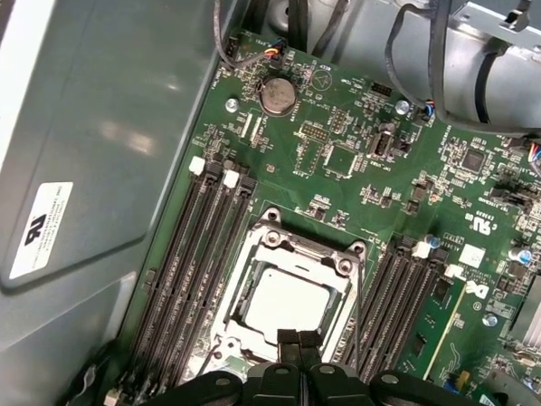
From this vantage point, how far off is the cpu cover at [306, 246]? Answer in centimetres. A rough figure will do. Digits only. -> 21
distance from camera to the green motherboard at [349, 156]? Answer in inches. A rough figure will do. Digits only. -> 8
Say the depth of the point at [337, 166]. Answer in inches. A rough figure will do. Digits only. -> 8
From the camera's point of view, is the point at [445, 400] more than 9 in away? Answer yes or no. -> No
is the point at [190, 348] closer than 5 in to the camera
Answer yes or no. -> No
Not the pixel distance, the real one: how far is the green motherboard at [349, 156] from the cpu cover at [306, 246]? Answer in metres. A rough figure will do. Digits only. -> 0.06
